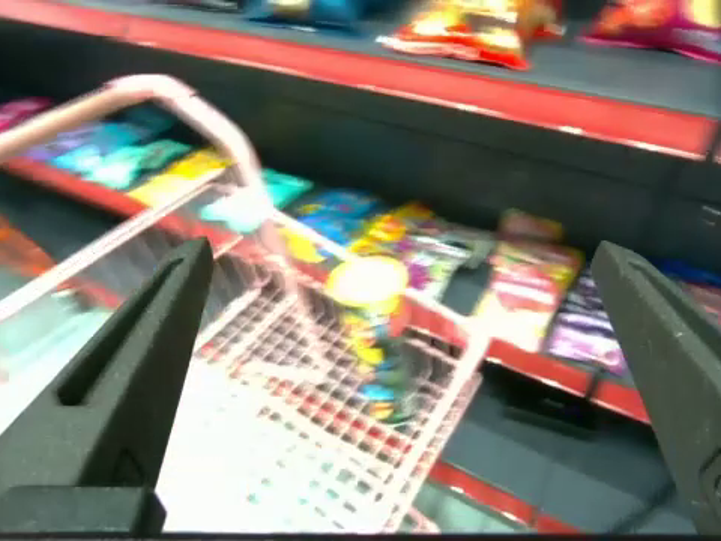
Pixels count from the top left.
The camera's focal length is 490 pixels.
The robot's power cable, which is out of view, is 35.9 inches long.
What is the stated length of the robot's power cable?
35.9 inches

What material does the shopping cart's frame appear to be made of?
Metal wire or tubing

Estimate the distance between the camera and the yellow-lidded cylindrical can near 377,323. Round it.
0.47 meters

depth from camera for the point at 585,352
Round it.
0.74 meters

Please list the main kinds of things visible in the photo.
Shopping cart, container, packets, shelves, gripper fingers

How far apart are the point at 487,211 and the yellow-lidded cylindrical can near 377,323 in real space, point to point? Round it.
0.61 meters

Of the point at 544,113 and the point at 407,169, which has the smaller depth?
The point at 544,113

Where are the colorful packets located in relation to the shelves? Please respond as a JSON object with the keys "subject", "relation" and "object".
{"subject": "colorful packets", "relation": "on", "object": "shelves"}

